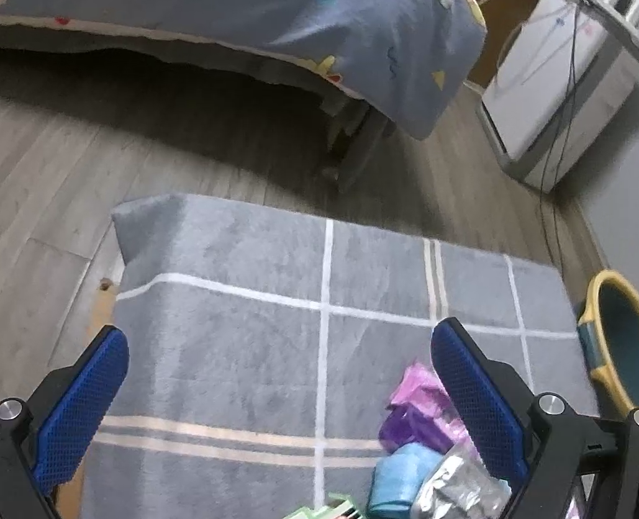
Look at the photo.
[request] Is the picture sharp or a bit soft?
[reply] A bit soft and grainy
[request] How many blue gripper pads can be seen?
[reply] Two blue gripper pads can be seen.
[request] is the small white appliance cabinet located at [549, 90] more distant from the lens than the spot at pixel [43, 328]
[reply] Yes.
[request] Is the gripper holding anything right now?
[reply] No, its jaws are open and nothing is held between them.
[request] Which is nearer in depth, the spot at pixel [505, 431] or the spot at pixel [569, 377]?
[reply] The spot at pixel [505, 431].
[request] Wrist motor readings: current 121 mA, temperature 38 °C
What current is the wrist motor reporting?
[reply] The wrist motor is reporting a current of 121 mA.
